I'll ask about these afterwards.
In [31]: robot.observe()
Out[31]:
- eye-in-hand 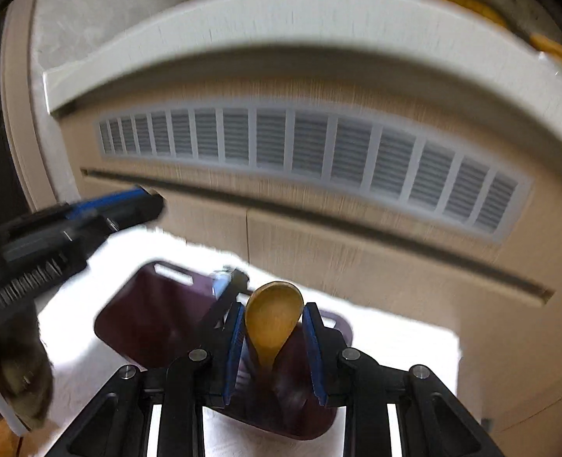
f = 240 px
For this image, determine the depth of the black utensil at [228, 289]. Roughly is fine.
about 15 centimetres
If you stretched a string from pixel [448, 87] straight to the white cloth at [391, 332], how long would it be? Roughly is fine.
about 27 centimetres
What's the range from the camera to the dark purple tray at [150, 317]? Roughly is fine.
about 19 centimetres
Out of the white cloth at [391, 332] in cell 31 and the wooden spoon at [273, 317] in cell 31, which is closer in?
the wooden spoon
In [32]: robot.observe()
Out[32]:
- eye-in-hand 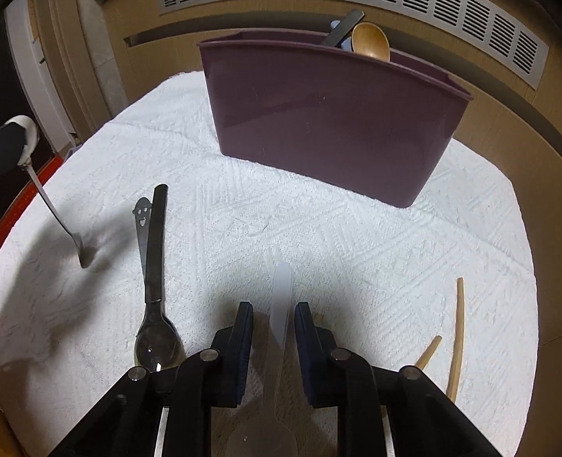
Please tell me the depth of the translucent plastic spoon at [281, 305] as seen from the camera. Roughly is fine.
about 13 centimetres
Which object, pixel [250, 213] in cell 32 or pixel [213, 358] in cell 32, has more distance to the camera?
pixel [250, 213] in cell 32
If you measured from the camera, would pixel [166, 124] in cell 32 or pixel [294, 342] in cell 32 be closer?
pixel [294, 342] in cell 32
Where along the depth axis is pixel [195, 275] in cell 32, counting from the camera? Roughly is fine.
about 14 centimetres
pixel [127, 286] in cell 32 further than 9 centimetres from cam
yes
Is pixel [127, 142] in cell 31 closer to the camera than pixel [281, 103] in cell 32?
no
